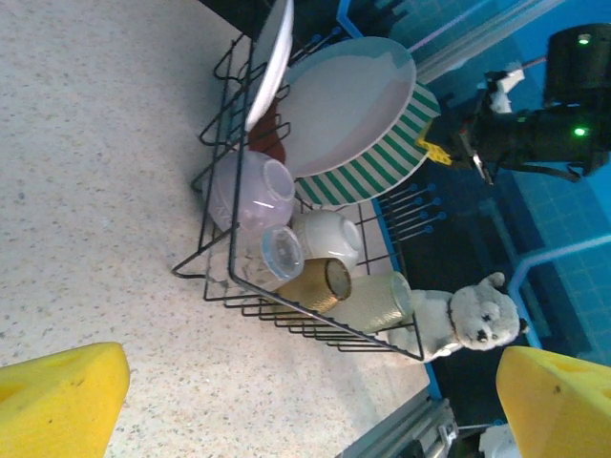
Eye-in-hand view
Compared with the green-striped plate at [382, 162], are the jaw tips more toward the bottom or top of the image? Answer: bottom
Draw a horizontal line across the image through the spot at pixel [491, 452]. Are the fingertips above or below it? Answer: above
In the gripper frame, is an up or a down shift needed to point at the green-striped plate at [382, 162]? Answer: down
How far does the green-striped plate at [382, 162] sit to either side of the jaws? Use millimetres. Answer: 96 to the right
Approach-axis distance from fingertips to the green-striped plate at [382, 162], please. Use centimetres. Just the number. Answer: 43.0
